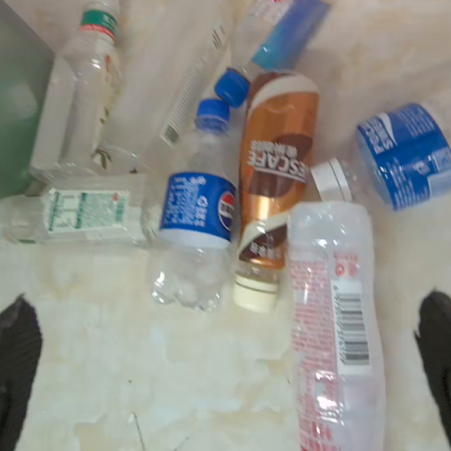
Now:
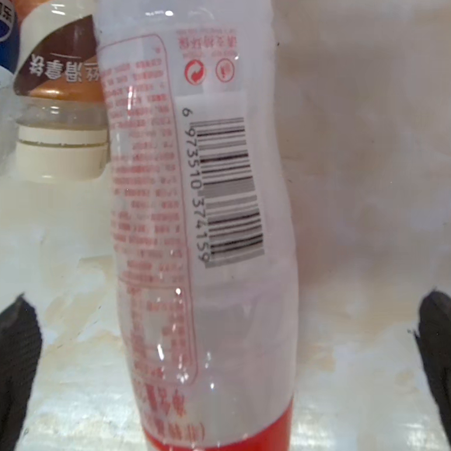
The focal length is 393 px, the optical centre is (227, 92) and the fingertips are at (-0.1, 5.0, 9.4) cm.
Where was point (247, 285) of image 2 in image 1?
[362, 378]
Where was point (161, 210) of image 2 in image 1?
[322, 333]
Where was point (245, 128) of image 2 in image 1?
[360, 299]
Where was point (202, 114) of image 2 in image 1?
[342, 290]
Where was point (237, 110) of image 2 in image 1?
[357, 290]
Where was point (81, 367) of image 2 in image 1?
[254, 427]
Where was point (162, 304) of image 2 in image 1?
[322, 379]
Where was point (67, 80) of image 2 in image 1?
[266, 257]
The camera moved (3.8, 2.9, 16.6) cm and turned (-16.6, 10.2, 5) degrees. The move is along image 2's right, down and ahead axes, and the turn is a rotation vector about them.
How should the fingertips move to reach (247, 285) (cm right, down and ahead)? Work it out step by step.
Same point in image 1: (362, 378)
Lens distortion: small, but non-square pixels can throw off triangulation
Depth by eye ≈ 10.4 cm
Right of the camera ≈ 0.5 cm
Down from the camera ≈ 4.8 cm
Offset = (right, down, depth) − fingertips = (0.5, 4.8, 10.4) − (-0.1, 5.0, 9.4) = (0.6, -0.2, 1.0) cm
Between the fingers? maybe
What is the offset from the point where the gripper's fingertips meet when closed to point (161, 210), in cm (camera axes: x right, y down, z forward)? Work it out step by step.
Same point in image 1: (322, 333)
Lens distortion: small
Without the rotation = (322, 333) rotated by (16.6, -10.2, -5) degrees = (256, 188)
Shift in x = 256 − 161 = 95 px
Pixels from centre = 256 − 227 = 29 px
Depth = (focal length × move right − pixels from centre × move ahead) / shift = (393 × 3.8 − 29 × 16.6) / 95 = (1493.4 − 481.4) / 95 = 1012 / 95 = 10.7 cm
Right of the camera ≈ -1.8 cm
Down from the camera ≈ 3.0 cm
Offset = (right, down, depth) − fingertips = (-1.8, 3.0, 10.7) − (-0.1, 5.0, 9.4) = (-1.7, -2.0, 1.3) cm
Between the fingers? no
